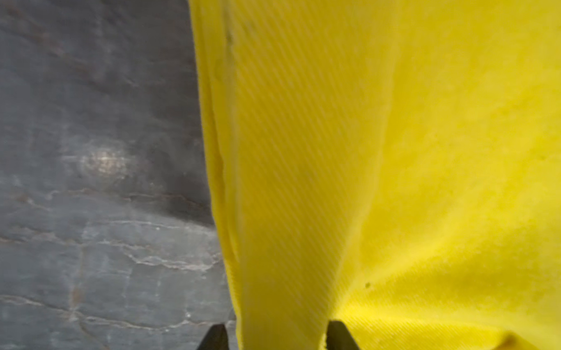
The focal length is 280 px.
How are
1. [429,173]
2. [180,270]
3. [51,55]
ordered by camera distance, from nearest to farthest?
[51,55]
[429,173]
[180,270]

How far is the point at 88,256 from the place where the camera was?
110mm

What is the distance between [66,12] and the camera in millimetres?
77

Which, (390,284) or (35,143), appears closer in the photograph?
(35,143)

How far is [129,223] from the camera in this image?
0.355 feet

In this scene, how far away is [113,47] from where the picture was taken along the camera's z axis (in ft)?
0.274

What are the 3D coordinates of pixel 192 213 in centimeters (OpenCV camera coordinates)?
(-3.7, 1.5, 11.3)

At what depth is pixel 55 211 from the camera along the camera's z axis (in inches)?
3.89

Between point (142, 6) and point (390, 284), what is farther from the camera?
point (390, 284)

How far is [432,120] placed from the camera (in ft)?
0.316

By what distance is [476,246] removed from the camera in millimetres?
123

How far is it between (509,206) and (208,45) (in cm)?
13.3

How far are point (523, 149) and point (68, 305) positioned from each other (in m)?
0.198

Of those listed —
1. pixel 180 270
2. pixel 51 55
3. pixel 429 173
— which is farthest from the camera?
pixel 180 270

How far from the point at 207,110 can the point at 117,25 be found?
3.4 cm

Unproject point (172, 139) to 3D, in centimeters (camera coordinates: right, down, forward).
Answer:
(-3.9, -1.2, 9.9)

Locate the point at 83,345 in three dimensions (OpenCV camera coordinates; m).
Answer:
(-0.096, 0.078, 0.128)

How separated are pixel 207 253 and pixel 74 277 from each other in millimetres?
55

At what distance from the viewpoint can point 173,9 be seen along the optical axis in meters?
0.083

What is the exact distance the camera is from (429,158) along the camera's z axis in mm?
101

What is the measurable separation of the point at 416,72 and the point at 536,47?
4.4 cm

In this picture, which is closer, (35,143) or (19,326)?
(35,143)

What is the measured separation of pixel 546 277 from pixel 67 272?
0.700 feet
